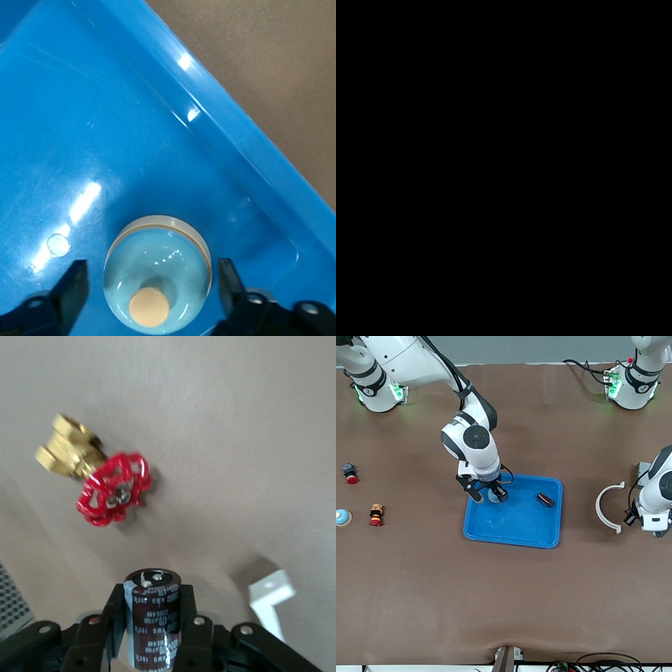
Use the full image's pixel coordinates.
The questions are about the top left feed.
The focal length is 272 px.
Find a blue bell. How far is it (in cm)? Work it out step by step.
Position in the image: (156, 281)
Edge pixels: (104, 275), (211, 275)
Size in pixels = 211 - 104 = 107 px
True size ≈ 5.9 cm
Depth = focal length * true size / size in pixels = 272 * 5.9 / 107 = 15.0 cm
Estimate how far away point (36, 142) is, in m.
0.17
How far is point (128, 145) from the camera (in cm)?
16.3
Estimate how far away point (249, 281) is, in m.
0.17
